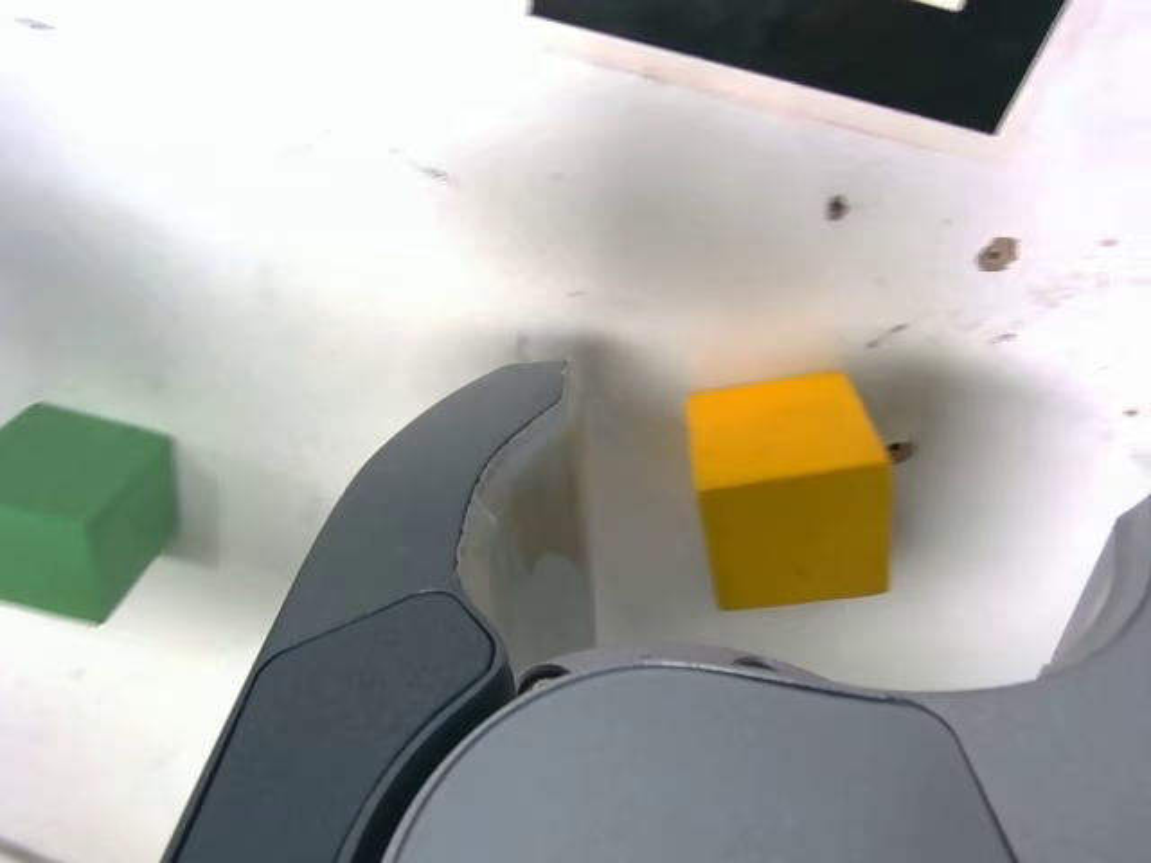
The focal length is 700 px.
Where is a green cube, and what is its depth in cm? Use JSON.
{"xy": [85, 480], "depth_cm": 18.5}
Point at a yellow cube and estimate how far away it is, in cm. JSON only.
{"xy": [788, 457], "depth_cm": 14.5}
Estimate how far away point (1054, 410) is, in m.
0.175
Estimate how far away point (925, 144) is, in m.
0.144
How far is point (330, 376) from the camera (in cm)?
18.8
